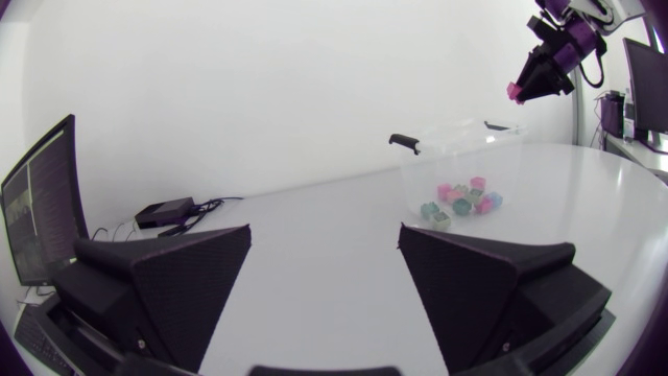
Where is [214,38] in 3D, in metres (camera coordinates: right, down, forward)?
(-0.376, -0.453, 0.657)

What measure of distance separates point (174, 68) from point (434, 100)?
944 millimetres

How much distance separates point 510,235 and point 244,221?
642 mm

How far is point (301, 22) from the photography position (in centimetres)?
66.0

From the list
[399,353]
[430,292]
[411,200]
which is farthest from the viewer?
[411,200]

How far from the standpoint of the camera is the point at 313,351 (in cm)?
22.8

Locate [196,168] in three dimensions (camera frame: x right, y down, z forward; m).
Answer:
(-0.470, -0.006, 0.784)

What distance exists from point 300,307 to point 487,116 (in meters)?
0.938

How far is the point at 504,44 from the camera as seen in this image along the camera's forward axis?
0.684m

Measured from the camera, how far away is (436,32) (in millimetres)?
679

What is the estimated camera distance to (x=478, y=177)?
36.4 cm

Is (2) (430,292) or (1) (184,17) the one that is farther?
(1) (184,17)

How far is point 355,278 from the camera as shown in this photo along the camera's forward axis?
34.8cm

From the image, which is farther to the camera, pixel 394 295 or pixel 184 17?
pixel 184 17

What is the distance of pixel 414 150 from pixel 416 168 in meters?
0.062

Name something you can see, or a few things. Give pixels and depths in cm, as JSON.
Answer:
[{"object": "distant bricks", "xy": [464, 198], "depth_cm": 38.6}]

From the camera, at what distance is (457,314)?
2.22 inches

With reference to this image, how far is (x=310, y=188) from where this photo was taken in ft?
2.573
